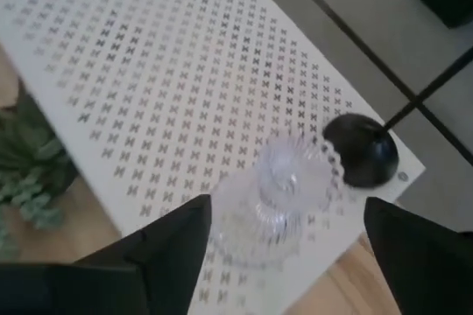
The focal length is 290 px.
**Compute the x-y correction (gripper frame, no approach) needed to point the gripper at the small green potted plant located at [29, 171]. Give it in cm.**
left by 21.0, then down by 3.9

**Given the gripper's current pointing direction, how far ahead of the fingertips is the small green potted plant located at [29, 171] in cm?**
12.6

